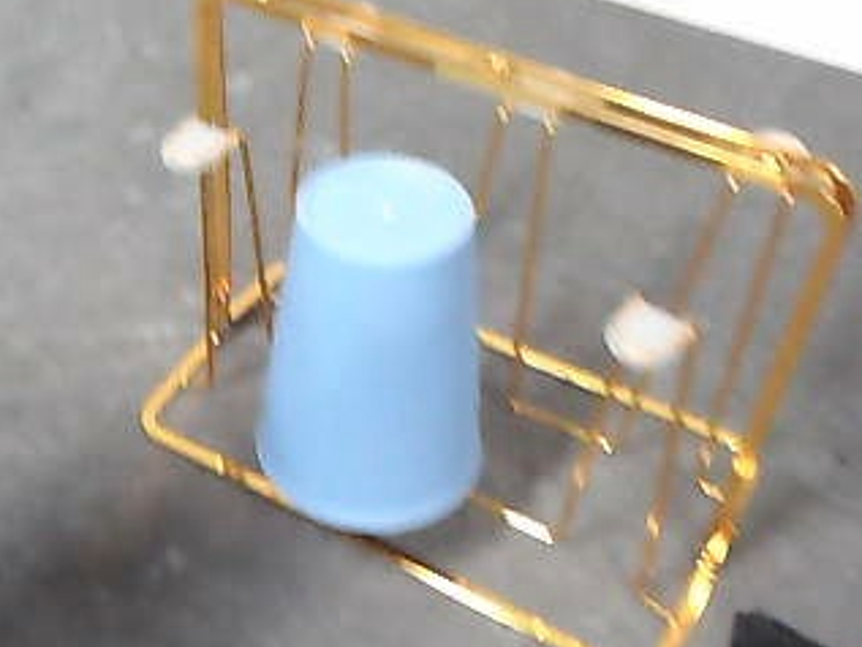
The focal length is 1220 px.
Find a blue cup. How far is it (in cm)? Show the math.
Pixel: (371, 441)
Endpoints: (368, 153), (368, 531)
Size in the image = 531 - 153 = 378 px
Physical size ≈ 13.0 cm
Distance from the camera = focal length * physical size / size in the image = 1220 * 13.0 / 378 = 42.0 cm
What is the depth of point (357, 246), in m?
0.37
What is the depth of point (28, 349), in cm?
55.4
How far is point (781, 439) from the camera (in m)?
0.51
